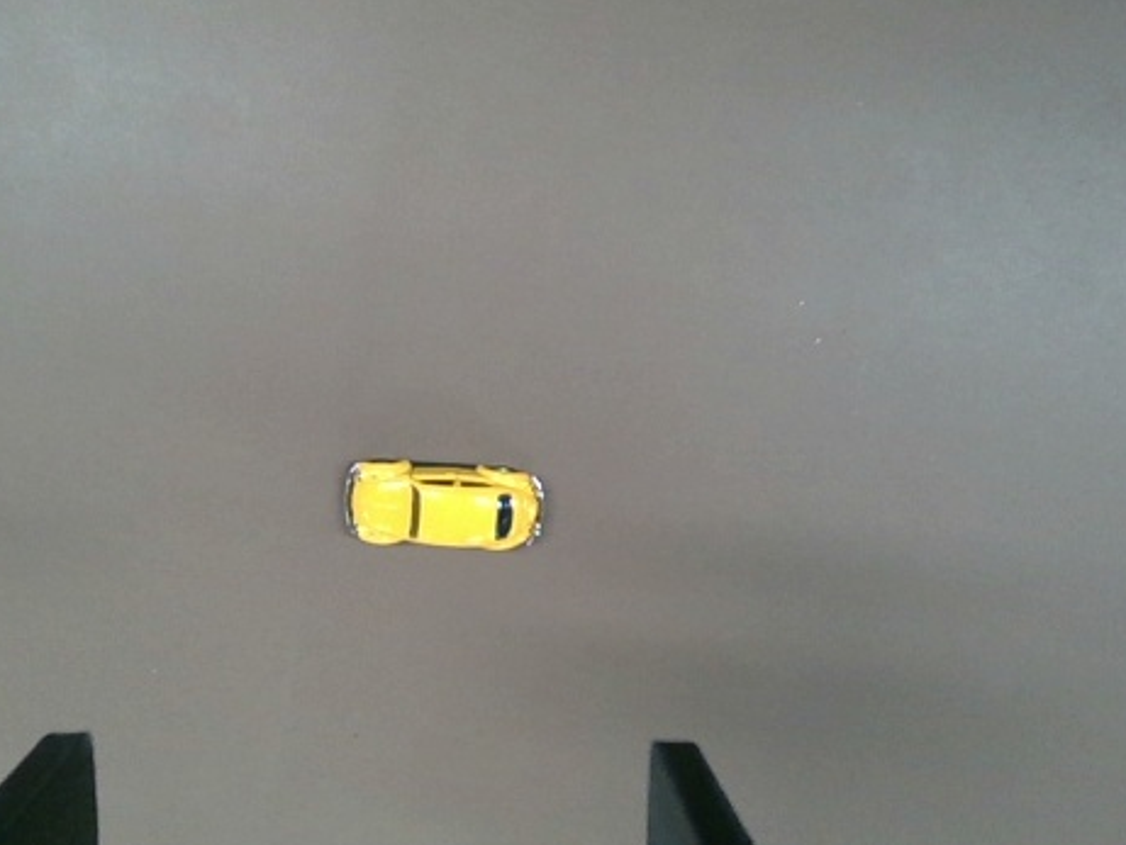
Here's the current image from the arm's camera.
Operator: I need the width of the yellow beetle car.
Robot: 4.7 centimeters
